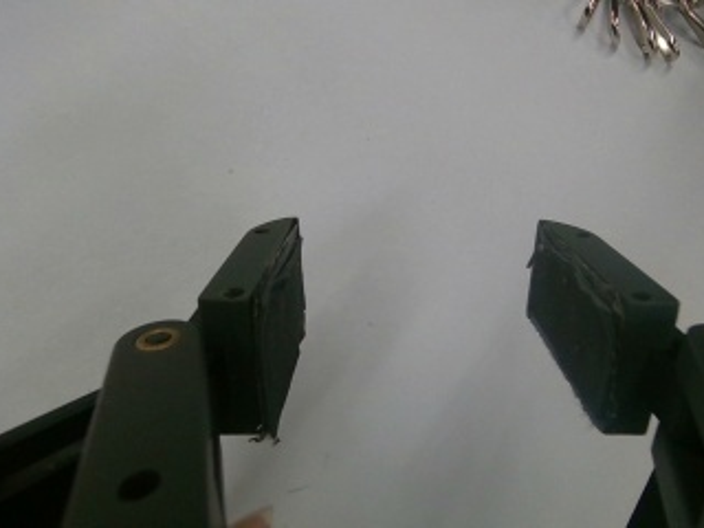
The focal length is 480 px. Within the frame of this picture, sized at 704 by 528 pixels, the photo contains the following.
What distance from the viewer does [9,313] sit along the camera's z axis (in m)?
0.137

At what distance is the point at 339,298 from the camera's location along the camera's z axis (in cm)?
15.1

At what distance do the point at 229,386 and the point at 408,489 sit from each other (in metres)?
0.082

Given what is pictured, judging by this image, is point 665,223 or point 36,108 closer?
point 36,108

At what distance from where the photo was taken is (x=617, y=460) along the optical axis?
0.486 feet

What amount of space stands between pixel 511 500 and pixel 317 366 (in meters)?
0.071

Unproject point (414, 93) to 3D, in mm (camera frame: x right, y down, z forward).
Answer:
(24, -65, 179)

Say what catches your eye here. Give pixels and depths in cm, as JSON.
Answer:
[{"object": "keys", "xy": [654, 25], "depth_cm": 20.5}]

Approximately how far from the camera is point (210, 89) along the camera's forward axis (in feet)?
0.547

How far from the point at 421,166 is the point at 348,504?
0.112 m

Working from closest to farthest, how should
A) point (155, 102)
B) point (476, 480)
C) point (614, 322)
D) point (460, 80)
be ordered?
point (614, 322) → point (476, 480) → point (155, 102) → point (460, 80)

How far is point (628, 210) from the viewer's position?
179mm

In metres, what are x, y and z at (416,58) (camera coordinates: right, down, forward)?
(0.026, -0.080, 0.185)

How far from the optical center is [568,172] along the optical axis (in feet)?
0.588

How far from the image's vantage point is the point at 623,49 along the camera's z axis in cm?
20.5

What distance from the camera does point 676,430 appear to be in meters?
0.068

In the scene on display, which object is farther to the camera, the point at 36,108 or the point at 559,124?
the point at 559,124
